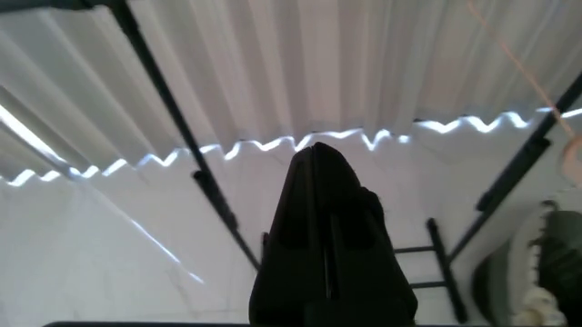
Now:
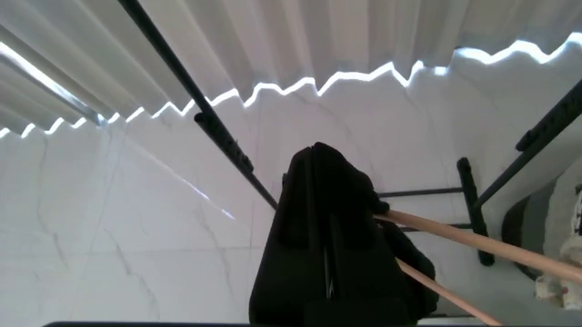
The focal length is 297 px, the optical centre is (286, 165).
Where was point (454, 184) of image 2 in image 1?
[424, 243]
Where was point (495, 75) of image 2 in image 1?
[449, 144]
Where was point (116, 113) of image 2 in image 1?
[93, 167]
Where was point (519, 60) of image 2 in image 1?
[467, 130]
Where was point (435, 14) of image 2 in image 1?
[397, 92]
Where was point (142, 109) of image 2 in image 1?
[123, 161]
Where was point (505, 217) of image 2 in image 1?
[472, 275]
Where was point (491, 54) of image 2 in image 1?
[444, 124]
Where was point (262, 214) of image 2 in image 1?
[239, 274]
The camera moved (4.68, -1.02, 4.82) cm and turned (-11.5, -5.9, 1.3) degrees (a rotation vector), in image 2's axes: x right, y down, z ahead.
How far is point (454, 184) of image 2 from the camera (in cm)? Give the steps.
In image 1: (424, 243)
Lens distortion: small
With the camera's turn undone = (424, 243) rotated by (11.5, 5.9, -1.3) degrees = (459, 181)
Parallax in x = 459 - 454 = 5 px, too small to triangulate
Depth ≈ 114.9 cm
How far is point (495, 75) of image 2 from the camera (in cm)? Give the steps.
In image 1: (449, 144)
Lens distortion: small
With the camera's turn undone = (449, 144) rotated by (11.5, 5.9, -1.3) degrees = (497, 74)
Parallax in x = 497 - 495 = 2 px, too small to triangulate
Depth ≈ 130.2 cm
